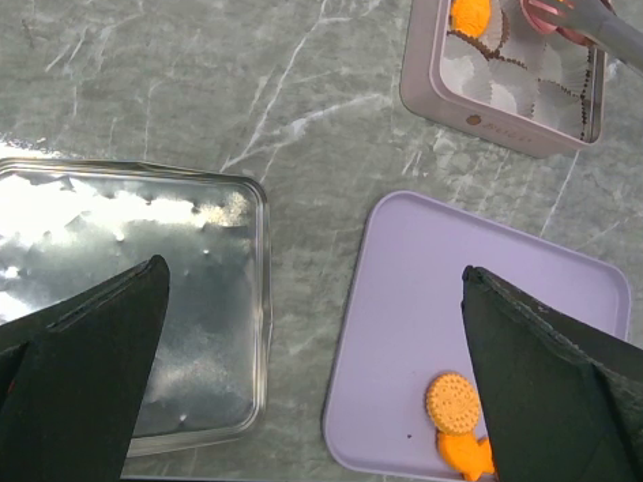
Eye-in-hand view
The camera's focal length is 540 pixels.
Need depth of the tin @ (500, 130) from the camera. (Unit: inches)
18.2 inches

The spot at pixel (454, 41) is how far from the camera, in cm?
44.7 centimeters

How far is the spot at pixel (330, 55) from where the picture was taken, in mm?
429 millimeters

